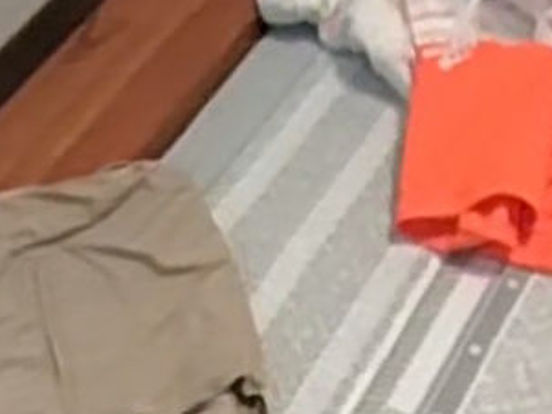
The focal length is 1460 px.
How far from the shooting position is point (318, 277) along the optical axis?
1.197m

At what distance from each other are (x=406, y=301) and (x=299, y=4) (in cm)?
36.7

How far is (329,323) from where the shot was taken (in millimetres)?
1162

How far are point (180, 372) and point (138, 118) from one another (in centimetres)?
36.0

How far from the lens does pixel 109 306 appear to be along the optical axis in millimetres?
1146

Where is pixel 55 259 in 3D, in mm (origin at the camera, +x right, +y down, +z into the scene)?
(-172, 41, 1163)

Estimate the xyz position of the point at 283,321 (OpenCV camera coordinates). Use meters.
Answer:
(0.006, 0.091, 1.163)

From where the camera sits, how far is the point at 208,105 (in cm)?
138.2

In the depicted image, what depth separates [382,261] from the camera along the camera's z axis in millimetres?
1207

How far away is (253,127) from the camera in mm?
1344

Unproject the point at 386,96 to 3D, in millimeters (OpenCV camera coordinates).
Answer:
(101, -101, 1328)

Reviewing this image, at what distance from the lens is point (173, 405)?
1.078 metres

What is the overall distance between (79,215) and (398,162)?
0.924 feet

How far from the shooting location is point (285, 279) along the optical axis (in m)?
1.200

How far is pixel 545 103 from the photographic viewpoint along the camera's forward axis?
1.243 m

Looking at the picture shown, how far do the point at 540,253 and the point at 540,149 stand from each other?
9.0 cm
